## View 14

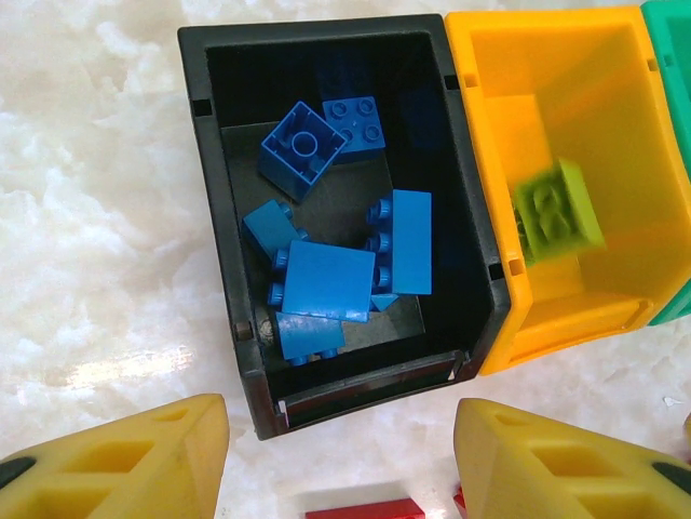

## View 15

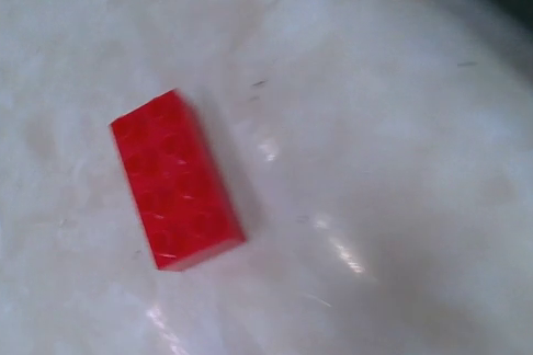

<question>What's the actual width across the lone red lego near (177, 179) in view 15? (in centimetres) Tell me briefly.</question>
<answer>Roughly 3.4 cm.</answer>
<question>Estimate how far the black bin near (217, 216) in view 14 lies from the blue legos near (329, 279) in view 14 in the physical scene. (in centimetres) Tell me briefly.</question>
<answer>It comes to 5.4 cm.</answer>
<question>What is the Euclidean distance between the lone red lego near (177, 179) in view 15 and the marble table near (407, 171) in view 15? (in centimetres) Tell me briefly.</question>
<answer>Looks like 8.4 cm.</answer>
